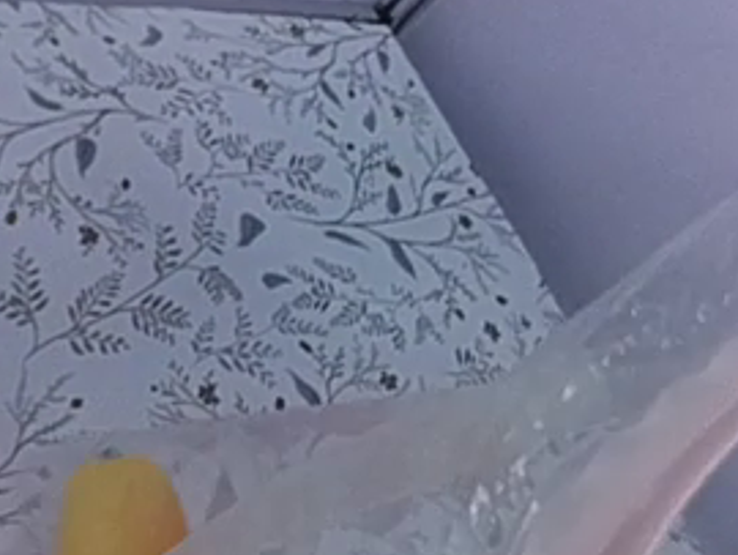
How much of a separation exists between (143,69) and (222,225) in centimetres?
13.1

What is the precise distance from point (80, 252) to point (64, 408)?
3.86 inches

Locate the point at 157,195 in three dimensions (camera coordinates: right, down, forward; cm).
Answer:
(-13.3, -5.2, 57.4)

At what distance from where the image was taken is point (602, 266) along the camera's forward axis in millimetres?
810

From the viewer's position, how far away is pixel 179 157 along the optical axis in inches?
23.73

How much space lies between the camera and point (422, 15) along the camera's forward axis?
90.9 centimetres

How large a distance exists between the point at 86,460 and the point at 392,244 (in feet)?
1.013

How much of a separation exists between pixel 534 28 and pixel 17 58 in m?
0.465

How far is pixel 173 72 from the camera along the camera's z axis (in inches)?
25.26

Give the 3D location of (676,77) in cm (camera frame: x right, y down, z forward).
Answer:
(25.2, -17.1, 74.1)

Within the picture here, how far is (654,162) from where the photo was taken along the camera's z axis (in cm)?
76.4

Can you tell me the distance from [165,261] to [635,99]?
43.5 cm

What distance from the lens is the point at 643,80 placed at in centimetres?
76.2

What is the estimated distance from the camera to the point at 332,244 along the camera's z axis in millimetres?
647

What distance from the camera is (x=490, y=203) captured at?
31.67 inches

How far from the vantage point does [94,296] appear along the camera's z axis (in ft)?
1.652

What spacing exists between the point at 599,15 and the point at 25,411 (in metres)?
0.581

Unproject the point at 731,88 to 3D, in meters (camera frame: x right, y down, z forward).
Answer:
(0.290, -0.159, 0.711)
